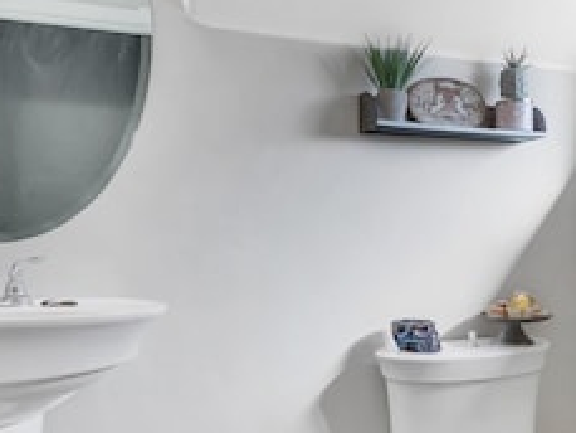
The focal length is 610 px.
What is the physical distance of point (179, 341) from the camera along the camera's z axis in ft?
4.92

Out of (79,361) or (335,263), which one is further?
(335,263)

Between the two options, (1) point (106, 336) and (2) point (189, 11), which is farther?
(2) point (189, 11)

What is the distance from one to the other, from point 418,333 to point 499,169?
58cm

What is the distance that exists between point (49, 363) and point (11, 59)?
83 cm

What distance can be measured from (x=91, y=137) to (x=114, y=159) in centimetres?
7

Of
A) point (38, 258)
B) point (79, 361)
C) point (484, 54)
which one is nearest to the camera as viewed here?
point (79, 361)

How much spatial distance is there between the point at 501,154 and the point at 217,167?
0.83 m

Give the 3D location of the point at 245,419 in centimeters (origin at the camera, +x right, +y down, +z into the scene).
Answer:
(-10, 52, 152)

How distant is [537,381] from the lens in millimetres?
1528

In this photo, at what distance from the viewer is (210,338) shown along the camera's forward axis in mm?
1517

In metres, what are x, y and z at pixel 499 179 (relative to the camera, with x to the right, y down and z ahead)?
(0.64, -0.10, 1.75)

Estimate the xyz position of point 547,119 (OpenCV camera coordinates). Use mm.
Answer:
(817, -293, 1831)

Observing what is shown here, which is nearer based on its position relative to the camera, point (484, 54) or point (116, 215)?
point (116, 215)

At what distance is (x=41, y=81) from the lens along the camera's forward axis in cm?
152

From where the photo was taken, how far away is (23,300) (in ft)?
4.26

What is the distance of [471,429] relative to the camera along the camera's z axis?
1440 mm

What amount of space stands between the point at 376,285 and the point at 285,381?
1.16 feet

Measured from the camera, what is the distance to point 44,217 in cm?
145

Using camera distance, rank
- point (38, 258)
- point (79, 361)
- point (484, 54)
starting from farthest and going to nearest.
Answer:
point (484, 54)
point (38, 258)
point (79, 361)

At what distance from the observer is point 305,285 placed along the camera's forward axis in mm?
1583

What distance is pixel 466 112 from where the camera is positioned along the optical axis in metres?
1.69

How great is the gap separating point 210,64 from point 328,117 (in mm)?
316
